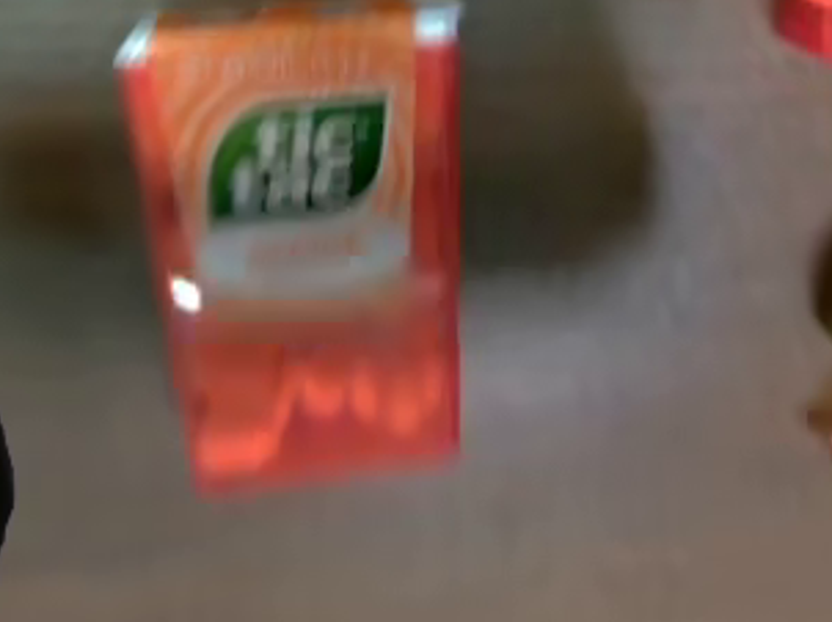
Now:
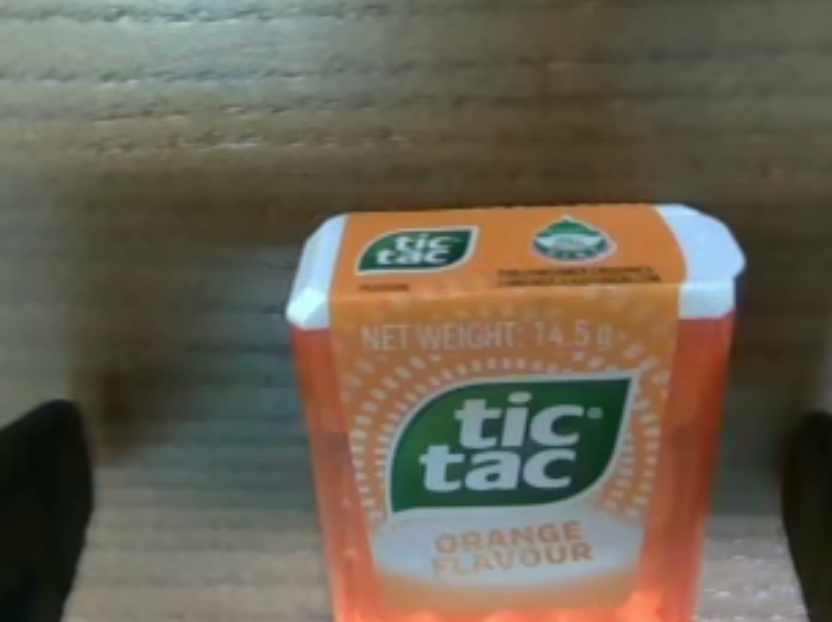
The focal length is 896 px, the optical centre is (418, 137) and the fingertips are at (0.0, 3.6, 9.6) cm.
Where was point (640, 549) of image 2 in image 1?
[409, 245]
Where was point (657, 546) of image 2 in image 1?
[422, 242]
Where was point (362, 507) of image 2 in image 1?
[186, 223]
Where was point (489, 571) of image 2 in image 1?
[292, 272]
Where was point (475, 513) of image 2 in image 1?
[278, 226]
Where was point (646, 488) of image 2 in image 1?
[408, 191]
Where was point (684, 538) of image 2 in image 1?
[444, 230]
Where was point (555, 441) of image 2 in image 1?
[333, 153]
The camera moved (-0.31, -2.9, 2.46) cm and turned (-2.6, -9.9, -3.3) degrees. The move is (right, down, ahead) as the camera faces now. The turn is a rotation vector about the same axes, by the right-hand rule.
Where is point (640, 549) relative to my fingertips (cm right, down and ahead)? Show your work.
In image 1: (409, 245)
Lens distortion: small
With the camera's turn undone = (409, 245) rotated by (2.6, 9.9, 3.3) degrees = (560, 209)
Disparity in y = 209 - 549 = -340 px
Pixels from centre = 209 - 137 = 72 px
Depth = (focal length * move down - pixels from centre * move ahead) / disparity = (896 * (-2.9) - 72 * 2.46) / (-340) = (-2598.4 - 177.12) / (-340) = -2775.52 / (-340) = 8.2 cm
Right of the camera = (x - centre x) * depth / focal length = (640 - 418) * 8.2 / 896 = 2.0 cm
Down from the camera = (y - centre y) * depth / focal length = (549 - 137) * 8.2 / 896 = 3.8 cm
Offset = (right, down, depth) - fingertips = (2.0, 3.8, 8.2) - (0.0, 3.6, 9.6) = (2.0, 0.2, -1.4) cm
If I closed now, would that point be between the fingertips? maybe
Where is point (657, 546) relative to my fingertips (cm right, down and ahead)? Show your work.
In image 1: (422, 242)
Lens distortion: small
With the camera's turn undone = (422, 242) rotated by (2.6, 9.9, 3.3) degrees = (573, 207)
Disparity in y = 207 - 546 = -339 px
Pixels from centre = 207 - 137 = 70 px
Depth = (focal length * move down - pixels from centre * move ahead) / disparity = (896 * (-2.9) - 70 * 2.46) / (-339) = (-2598.4 - 172.2) / (-339) = -2770.6 / (-339) = 8.2 cm
Right of the camera = (x - centre x) * depth / focal length = (657 - 418) * 8.2 / 896 = 2.2 cm
Down from the camera = (y - centre y) * depth / focal length = (546 - 137) * 8.2 / 896 = 3.7 cm
Offset = (right, down, depth) - fingertips = (2.2, 3.7, 8.2) - (0.0, 3.6, 9.6) = (2.2, 0.1, -1.4) cm
If I closed now, would that point be between the fingertips? maybe
